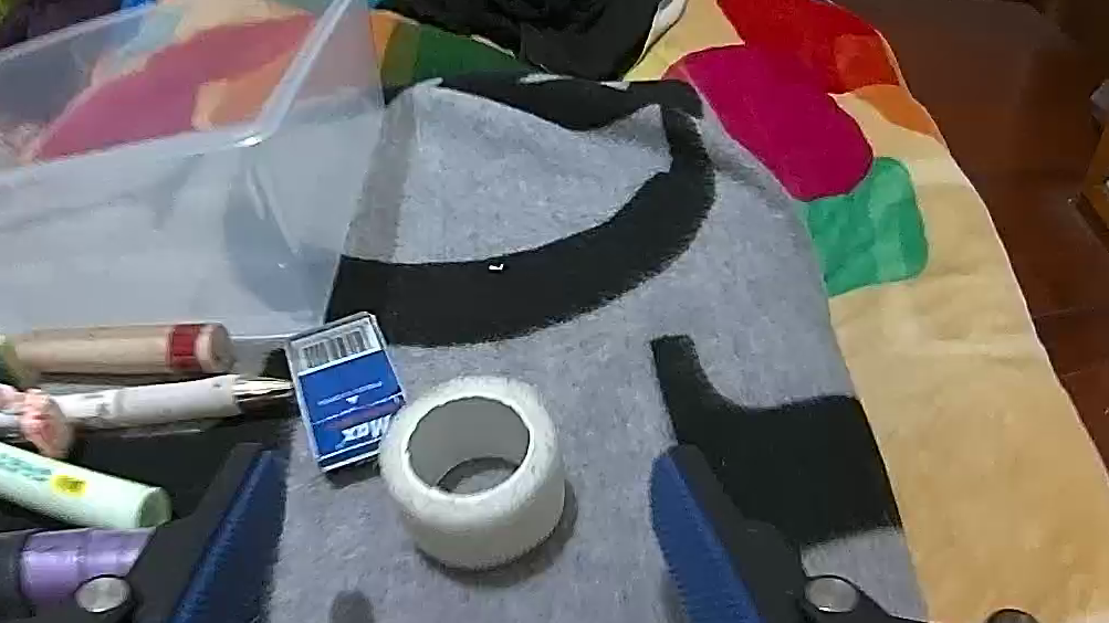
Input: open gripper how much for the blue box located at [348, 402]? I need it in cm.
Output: 2.8 cm
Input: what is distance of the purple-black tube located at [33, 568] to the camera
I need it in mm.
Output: 123 mm
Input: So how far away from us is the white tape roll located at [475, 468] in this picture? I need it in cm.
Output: 16.4 cm
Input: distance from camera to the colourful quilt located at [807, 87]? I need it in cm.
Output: 47.5 cm
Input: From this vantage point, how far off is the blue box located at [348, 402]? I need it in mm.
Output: 177 mm
